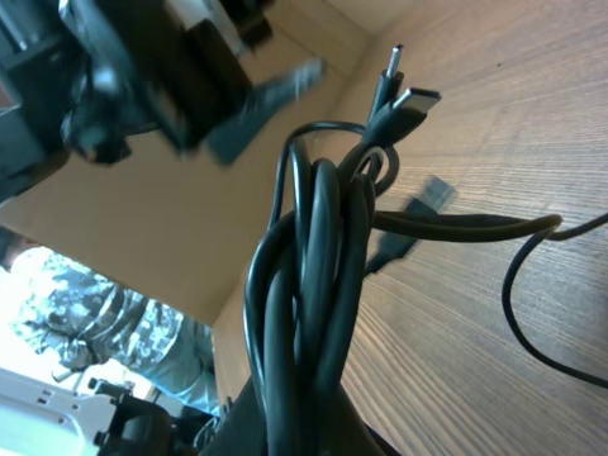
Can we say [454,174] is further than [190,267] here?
No

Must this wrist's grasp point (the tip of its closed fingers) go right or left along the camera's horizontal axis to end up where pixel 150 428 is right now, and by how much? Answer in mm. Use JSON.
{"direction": "left", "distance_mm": 158}

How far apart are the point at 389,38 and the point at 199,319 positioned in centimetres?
74.6

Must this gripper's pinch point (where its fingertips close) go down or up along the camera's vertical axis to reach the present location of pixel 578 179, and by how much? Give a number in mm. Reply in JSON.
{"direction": "up", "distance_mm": 66}

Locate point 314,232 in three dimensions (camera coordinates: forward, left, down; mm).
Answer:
(83, -2, 1)

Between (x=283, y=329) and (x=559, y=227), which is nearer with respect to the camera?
(x=283, y=329)

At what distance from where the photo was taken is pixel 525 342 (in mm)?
240

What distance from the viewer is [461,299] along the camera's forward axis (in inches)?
11.88

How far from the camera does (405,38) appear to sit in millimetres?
707

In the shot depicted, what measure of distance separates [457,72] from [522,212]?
0.835 feet

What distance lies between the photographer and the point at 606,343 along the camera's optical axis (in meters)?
0.202

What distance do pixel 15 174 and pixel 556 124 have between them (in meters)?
0.387

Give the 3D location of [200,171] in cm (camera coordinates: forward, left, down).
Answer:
(90.7, 22.9, -12.5)

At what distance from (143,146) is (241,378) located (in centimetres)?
53.3

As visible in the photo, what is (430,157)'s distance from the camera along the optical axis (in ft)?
1.452

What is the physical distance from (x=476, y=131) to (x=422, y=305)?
17.6 cm

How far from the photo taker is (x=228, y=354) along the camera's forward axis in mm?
754

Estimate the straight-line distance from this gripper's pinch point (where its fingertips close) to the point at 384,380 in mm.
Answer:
265

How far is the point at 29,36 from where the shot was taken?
0.252 meters

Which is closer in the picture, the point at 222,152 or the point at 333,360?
the point at 333,360

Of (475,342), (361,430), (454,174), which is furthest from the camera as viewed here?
(454,174)

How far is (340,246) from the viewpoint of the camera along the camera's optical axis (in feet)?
0.276

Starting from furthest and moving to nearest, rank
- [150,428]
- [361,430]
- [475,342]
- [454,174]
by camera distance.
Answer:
[150,428]
[454,174]
[475,342]
[361,430]

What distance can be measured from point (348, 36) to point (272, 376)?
97.9 centimetres

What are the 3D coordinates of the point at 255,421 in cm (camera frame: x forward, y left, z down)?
(6.4, 0.8, 3.0)

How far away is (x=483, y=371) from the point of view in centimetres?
25.6

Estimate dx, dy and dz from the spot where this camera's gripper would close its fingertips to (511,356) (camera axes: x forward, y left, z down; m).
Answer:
(0.150, -0.125, 0.042)
